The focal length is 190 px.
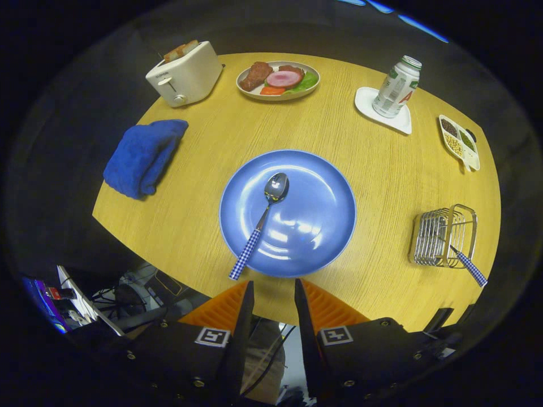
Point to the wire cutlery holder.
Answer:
(442, 237)

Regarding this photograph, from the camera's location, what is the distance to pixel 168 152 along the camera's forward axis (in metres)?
0.319

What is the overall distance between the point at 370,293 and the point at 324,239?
0.136 metres

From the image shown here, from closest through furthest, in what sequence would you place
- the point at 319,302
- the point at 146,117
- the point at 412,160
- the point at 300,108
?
the point at 319,302 < the point at 412,160 < the point at 300,108 < the point at 146,117

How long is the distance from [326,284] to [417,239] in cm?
18.0

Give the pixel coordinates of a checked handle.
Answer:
(469,268)

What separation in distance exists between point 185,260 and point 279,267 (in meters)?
0.166

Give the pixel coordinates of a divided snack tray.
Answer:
(458, 142)

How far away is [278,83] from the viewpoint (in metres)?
0.341

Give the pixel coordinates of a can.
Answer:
[398, 86]

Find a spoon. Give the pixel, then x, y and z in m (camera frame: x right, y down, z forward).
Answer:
(262, 221), at (-0.014, 0.030, 0.271)

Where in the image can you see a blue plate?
[317, 226]

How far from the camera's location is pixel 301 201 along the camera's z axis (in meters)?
0.283

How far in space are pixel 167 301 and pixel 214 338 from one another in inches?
35.28

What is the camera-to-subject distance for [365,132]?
31.1 centimetres

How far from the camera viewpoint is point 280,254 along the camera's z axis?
0.262m

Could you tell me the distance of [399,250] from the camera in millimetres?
249

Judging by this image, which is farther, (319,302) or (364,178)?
(364,178)

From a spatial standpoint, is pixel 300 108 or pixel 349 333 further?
pixel 300 108

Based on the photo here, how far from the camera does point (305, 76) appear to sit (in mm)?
342

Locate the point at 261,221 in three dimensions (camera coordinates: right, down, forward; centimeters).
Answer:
(-1.5, 3.1, 27.1)

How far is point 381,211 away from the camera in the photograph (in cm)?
27.0

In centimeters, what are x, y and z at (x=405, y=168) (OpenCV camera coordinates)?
(25.4, -8.0, 28.3)
